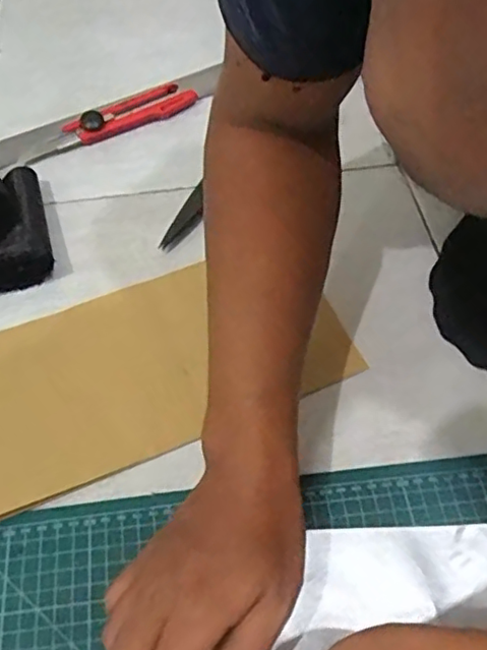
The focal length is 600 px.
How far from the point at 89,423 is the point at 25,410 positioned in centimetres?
4.3

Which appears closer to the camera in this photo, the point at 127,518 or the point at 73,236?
the point at 127,518

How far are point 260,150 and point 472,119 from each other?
0.604ft

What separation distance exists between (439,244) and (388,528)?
0.817ft

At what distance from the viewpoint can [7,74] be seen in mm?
639

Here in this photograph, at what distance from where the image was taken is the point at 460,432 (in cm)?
41.6

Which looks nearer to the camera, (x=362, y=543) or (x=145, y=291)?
(x=362, y=543)

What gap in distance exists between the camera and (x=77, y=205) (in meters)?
0.534

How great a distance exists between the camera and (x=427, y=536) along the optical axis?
14.66 inches

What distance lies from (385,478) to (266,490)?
11.6cm

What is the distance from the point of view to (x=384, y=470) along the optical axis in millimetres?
400

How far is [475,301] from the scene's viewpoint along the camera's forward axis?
466 mm

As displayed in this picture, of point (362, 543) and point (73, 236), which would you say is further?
point (73, 236)

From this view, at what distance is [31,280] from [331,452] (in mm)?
266

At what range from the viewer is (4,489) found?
14.95 inches

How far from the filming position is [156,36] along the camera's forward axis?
0.676 m

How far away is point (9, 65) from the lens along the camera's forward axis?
0.649m

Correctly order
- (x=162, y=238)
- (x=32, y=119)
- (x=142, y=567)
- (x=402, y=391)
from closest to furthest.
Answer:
(x=142, y=567)
(x=402, y=391)
(x=162, y=238)
(x=32, y=119)

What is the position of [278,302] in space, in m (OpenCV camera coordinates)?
(0.020, -0.013, 0.350)

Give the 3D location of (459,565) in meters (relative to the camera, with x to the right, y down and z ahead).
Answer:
(0.127, 0.142, 0.364)

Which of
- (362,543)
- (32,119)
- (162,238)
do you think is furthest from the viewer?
(32,119)

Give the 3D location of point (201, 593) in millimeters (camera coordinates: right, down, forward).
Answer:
(-20, 129, 292)

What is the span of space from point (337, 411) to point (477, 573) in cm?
12.9
